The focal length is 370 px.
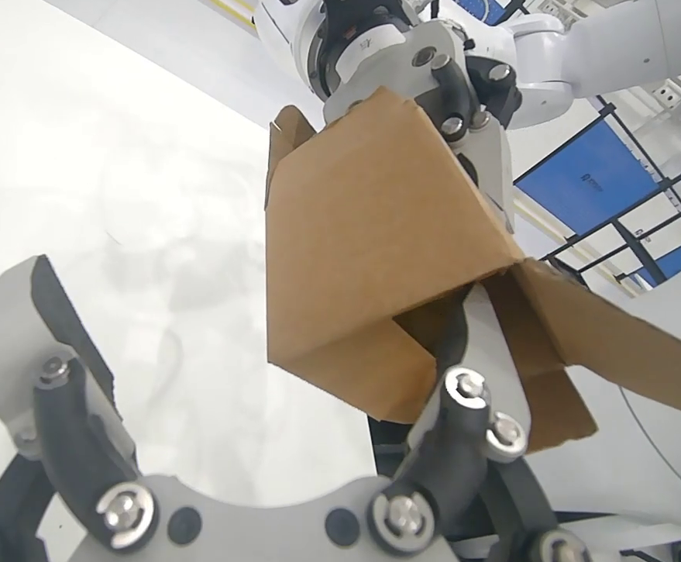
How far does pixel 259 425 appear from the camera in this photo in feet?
1.053

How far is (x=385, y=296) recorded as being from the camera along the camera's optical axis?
10.6cm

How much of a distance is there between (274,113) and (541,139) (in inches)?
111.86

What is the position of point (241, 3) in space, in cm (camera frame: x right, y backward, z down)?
(-69.2, -247.4, -201.5)

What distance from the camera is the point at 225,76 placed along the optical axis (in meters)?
1.910

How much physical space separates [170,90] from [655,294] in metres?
0.621

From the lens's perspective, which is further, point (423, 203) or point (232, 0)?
point (232, 0)

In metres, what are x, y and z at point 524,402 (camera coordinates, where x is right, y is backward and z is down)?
(0.042, -0.095, 0.028)

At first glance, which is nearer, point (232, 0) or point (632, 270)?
point (232, 0)

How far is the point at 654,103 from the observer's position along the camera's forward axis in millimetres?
4238

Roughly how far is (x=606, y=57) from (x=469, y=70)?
14.81 inches

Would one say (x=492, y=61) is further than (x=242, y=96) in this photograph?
No

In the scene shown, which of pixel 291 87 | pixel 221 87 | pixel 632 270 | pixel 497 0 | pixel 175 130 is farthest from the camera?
pixel 632 270

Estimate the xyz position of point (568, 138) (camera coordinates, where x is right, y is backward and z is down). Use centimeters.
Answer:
(210.9, -373.4, -132.8)

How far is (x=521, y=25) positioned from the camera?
1.469 ft

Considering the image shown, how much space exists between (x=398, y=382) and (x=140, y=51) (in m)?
2.003

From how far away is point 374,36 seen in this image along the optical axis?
19.0 cm

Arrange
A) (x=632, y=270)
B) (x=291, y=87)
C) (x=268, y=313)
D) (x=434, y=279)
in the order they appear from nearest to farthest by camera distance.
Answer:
(x=434, y=279), (x=268, y=313), (x=291, y=87), (x=632, y=270)

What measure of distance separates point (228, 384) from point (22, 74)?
1.295 feet

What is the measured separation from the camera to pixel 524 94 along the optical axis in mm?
451

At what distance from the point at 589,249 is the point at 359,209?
4.186m

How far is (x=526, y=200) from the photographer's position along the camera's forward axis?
4312mm

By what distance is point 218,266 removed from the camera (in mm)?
382
